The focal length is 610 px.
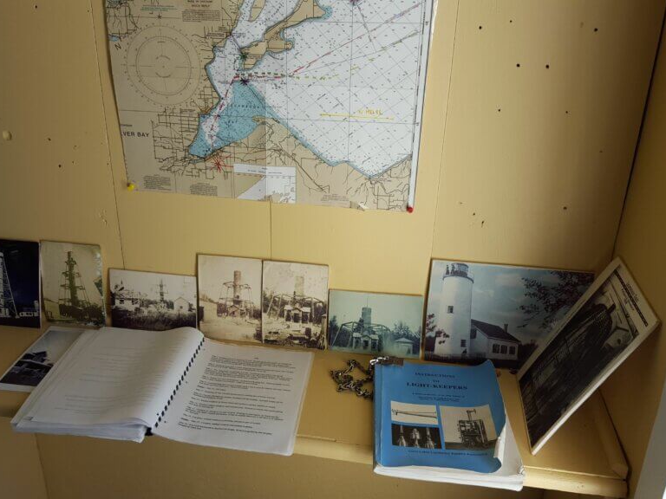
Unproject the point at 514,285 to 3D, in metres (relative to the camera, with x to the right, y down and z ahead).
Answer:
(0.36, 0.07, 1.22)

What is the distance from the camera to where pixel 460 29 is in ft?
3.49

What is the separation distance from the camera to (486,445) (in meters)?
1.05

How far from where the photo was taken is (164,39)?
3.72ft

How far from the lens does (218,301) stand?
52.1 inches

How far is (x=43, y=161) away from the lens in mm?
1258

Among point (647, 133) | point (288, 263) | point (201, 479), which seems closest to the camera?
point (647, 133)

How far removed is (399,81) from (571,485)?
74cm

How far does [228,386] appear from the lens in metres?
1.20

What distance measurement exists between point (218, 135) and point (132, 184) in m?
0.22

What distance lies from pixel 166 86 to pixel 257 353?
575 millimetres

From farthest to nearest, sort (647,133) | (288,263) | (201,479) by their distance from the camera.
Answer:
1. (201,479)
2. (288,263)
3. (647,133)

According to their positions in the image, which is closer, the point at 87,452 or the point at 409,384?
the point at 409,384

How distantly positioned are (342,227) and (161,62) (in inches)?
18.5

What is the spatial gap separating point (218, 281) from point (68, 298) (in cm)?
36

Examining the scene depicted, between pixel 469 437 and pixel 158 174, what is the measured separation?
0.78 meters

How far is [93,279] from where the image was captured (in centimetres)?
134

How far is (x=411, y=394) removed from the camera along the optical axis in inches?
46.3

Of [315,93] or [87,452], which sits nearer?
[315,93]

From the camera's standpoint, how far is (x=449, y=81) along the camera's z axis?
1.10 meters

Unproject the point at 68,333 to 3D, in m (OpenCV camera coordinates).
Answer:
(-0.59, 0.19, 1.35)

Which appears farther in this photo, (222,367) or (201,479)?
(201,479)

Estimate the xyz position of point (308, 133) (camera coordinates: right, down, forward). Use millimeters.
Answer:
(-47, -220, 1161)
